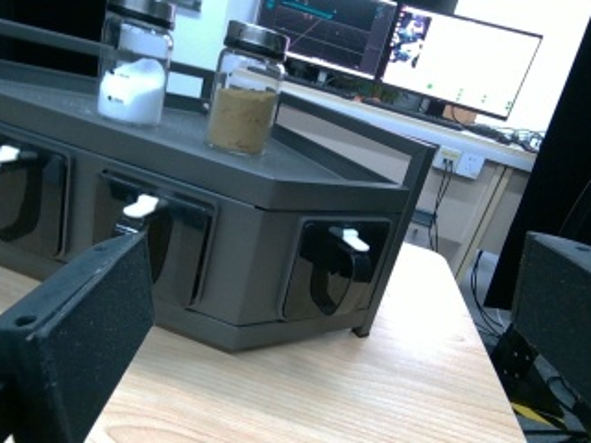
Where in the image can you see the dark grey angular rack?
[296,185]

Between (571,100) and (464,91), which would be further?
(464,91)

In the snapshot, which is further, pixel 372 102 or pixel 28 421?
pixel 372 102

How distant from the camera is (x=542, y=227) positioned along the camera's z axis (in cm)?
135.9

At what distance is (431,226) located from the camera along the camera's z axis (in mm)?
1612

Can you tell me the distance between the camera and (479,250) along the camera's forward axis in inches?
63.58

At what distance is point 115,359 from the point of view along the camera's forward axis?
0.08 m

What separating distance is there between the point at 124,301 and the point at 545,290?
90 mm

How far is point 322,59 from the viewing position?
202.6 cm

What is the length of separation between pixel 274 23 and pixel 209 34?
35.6 cm

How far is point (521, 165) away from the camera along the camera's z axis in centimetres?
146.8

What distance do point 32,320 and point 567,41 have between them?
2.23 m

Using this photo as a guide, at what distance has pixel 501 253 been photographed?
4.668 ft

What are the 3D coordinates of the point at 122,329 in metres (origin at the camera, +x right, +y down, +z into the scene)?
(-0.035, 0.022, 0.082)

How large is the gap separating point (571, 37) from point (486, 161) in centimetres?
77.1

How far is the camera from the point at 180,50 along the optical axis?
6.125 feet

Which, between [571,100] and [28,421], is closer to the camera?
[28,421]

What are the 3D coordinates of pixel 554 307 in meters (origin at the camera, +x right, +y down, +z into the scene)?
(0.055, 0.018, 0.084)
